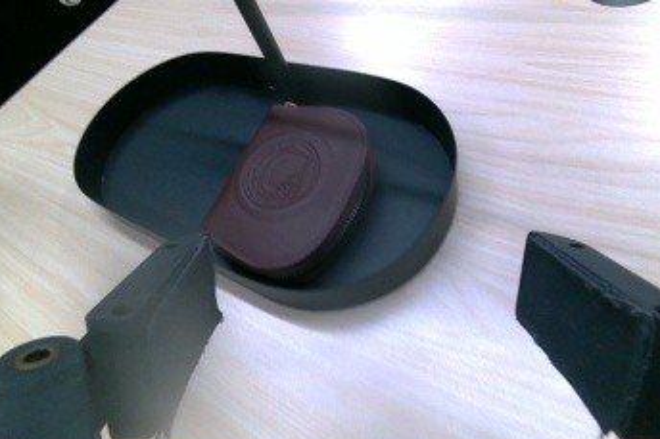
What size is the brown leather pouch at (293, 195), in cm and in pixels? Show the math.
Real span ~ 10.7 cm
Edges: (251, 268), (344, 112)
Span in pixels = sqrt((344 - 251)**2 + (268 - 112)**2) = 182 px
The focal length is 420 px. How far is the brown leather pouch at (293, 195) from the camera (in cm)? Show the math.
Distance from the camera = focal length * real span / span in pixels = 420 * 10.7 / 182 = 24.7 cm
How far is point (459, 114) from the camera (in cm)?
27.3
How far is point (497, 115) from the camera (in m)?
0.26
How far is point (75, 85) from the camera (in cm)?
44.0
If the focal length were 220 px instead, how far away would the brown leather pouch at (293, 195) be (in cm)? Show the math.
Distance from the camera = focal length * real span / span in pixels = 220 * 10.7 / 182 = 12.9 cm
